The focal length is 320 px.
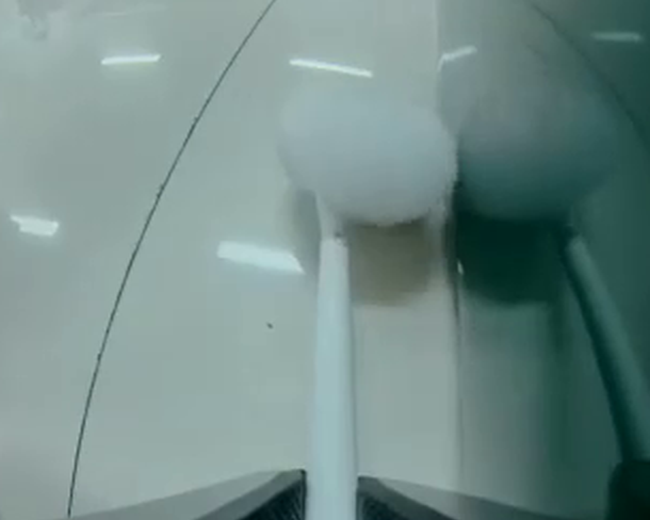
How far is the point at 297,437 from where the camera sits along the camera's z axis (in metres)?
0.168

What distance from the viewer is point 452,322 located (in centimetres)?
20.5

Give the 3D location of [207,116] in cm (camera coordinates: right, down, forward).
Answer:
(-10.6, -13.4, 28.2)

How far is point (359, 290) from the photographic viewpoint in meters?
0.214

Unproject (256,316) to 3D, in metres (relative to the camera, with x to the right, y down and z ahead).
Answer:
(-0.044, 0.036, 0.202)

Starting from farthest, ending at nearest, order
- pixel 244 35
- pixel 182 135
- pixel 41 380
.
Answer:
1. pixel 244 35
2. pixel 182 135
3. pixel 41 380

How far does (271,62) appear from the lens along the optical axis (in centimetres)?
32.2

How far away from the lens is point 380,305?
0.691ft

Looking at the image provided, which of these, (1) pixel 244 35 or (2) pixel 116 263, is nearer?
(2) pixel 116 263

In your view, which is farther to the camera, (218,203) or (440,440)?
(218,203)

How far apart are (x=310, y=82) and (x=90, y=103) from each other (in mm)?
237

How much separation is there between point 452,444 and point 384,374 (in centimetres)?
6.4

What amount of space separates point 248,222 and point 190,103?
0.511 ft

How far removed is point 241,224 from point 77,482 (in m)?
0.208

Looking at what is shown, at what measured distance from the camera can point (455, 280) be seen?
8.59 inches

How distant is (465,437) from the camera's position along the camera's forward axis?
0.566ft

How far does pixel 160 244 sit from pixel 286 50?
259 mm

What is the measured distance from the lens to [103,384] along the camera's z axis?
17.4cm

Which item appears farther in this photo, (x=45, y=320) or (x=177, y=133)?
(x=177, y=133)

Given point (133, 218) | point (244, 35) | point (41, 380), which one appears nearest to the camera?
point (41, 380)

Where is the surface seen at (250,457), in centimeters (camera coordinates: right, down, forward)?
(-4.5, 11.3, 16.2)

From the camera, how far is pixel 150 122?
27.9 centimetres
